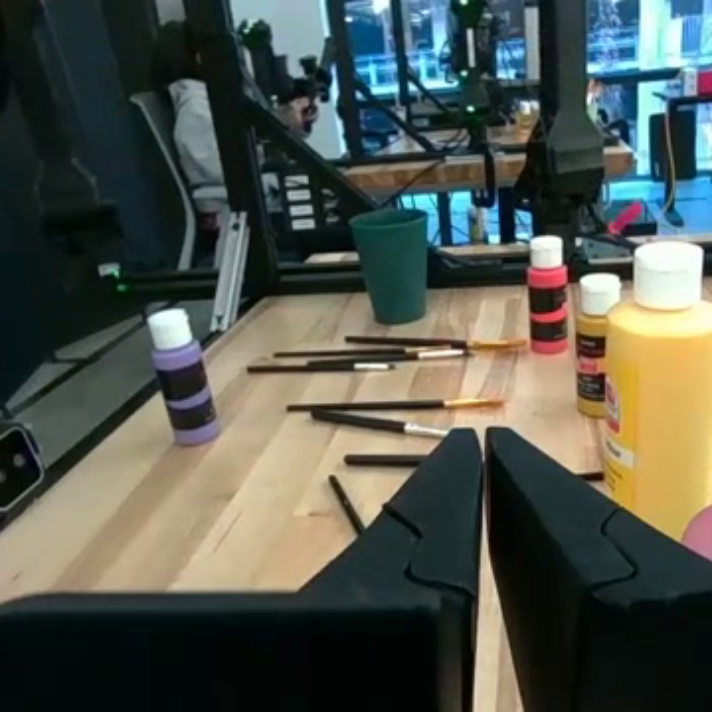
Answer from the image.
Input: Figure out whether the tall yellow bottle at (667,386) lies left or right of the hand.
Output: right
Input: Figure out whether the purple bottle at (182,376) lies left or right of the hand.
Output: left
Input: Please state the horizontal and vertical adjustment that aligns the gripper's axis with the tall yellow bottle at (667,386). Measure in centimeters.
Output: right by 8.5 centimeters and down by 5.0 centimeters
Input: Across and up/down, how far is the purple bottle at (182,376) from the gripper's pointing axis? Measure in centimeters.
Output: left by 19.1 centimeters and down by 12.1 centimeters
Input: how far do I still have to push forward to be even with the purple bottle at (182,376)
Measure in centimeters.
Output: 33.0 centimeters
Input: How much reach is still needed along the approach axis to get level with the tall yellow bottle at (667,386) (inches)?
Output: 5.8 inches
